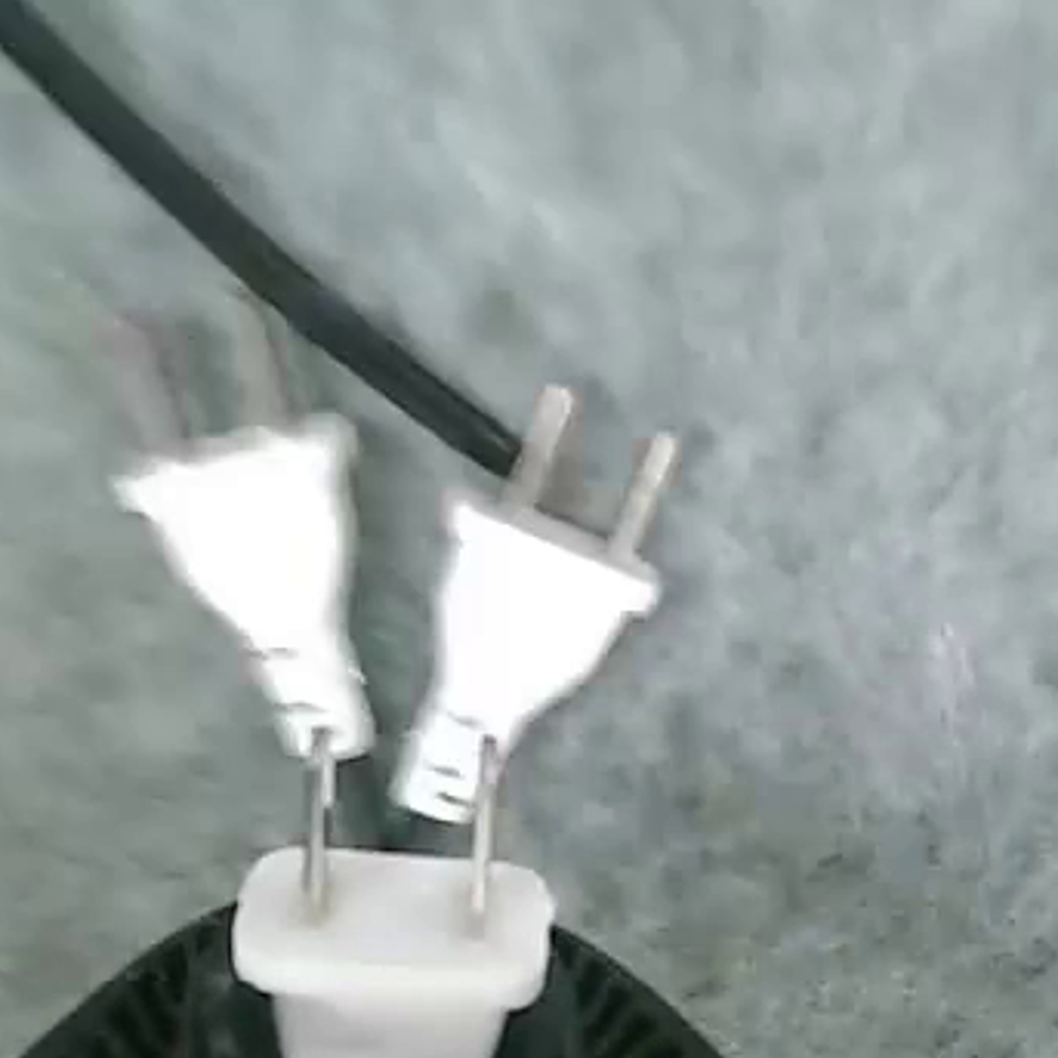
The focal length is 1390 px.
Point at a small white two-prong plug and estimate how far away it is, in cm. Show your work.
Position in the image: (245, 504)
Endpoints: (158, 539), (349, 527)
Apparent size = √((349 − 158)² + (539 − 527)²) = 191 px
Real size ≈ 2.1 cm
Depth = focal length × real size ÷ apparent size = 1390 × 2.1 ÷ 191 = 15.3 cm
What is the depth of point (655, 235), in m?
0.151
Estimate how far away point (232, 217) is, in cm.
14.9
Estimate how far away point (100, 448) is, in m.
0.161
